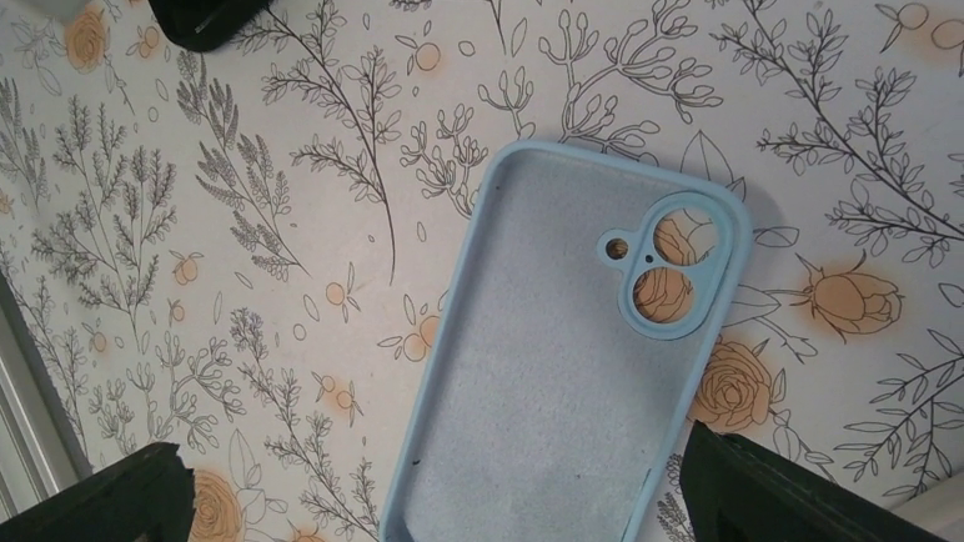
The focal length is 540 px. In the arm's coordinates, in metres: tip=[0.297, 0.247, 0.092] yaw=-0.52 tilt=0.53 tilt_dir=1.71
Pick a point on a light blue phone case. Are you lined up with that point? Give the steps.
Light blue phone case: at (555, 412)
Going straight down, the gripper lands at: (539, 377)
Offset right in the image ~ 0.005 m
Offset up in the image ~ -0.011 m
Image right, in the arm's axes = (cos(yaw), sin(yaw)) = (cos(-0.52), sin(-0.52)) = (0.868, -0.497)
Image up, in the arm's axes = (-sin(yaw), cos(yaw)) = (0.497, 0.868)
Move = offset right * image right + offset up * image up = 0.005 * (0.868, -0.497) + (-0.011) * (0.497, 0.868) = (-0.001, -0.012) m
New position = tip + move = (0.297, 0.247) + (-0.001, -0.012) = (0.296, 0.235) m
Distance to move = sqrt((-0.001)**2 + (-0.012)**2) = 0.012 m
Lined up (within 0.02 m)? 0.012 < 0.02, so yes
